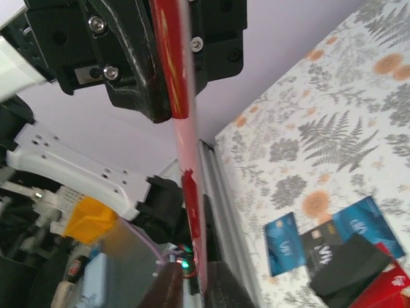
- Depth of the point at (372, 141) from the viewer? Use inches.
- 17.0 in
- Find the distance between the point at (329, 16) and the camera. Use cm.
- 67.8 cm
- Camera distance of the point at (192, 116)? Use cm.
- 7.3 cm
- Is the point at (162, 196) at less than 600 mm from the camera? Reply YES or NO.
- YES
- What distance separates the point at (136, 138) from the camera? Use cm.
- 78.6 cm
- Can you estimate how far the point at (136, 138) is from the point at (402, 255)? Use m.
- 0.613 m
